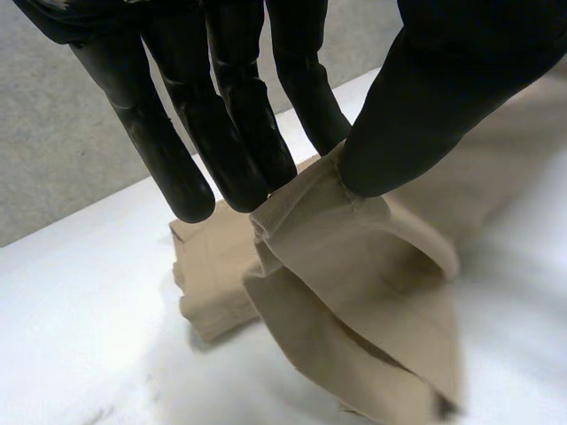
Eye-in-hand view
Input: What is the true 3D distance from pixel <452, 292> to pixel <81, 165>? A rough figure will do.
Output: Approx. 0.73 meters.
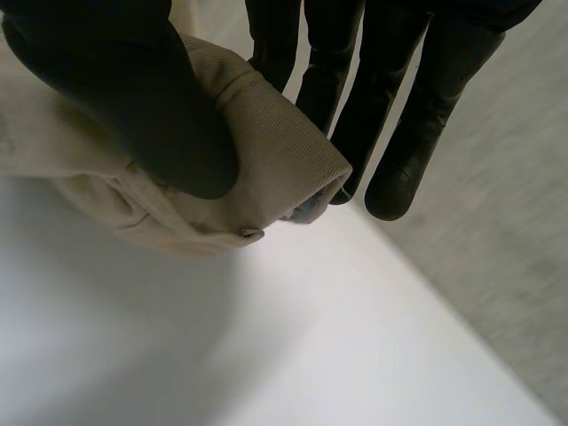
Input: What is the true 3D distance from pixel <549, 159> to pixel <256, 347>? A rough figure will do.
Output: Approx. 0.56 meters.
